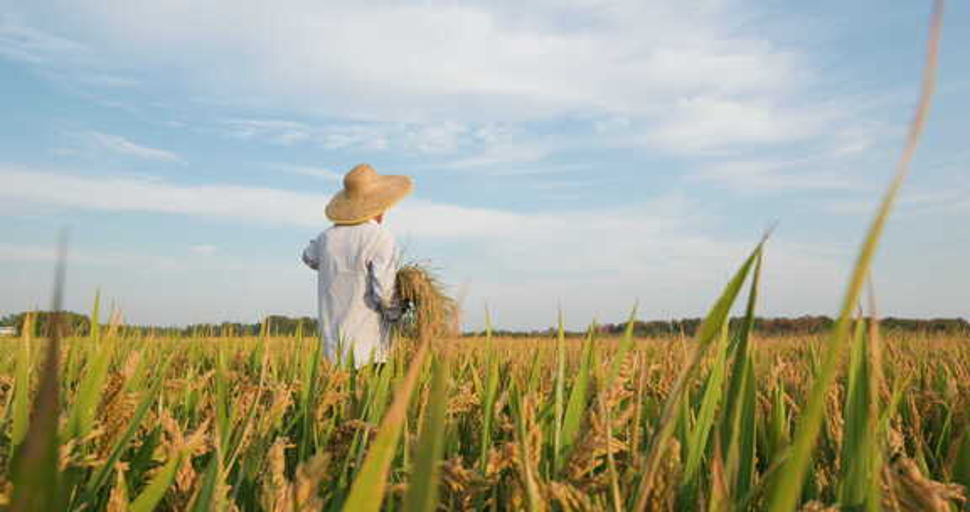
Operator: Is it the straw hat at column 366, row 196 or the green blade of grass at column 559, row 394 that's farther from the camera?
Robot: the straw hat
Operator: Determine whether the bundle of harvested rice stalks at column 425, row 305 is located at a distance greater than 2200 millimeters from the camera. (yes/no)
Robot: yes
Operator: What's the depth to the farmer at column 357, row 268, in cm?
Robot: 428.7 centimeters
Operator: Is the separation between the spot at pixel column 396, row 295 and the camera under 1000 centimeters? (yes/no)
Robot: yes
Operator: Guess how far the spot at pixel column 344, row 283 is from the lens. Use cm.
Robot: 435.4 centimeters
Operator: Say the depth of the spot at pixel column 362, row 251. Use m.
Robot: 4.255 meters
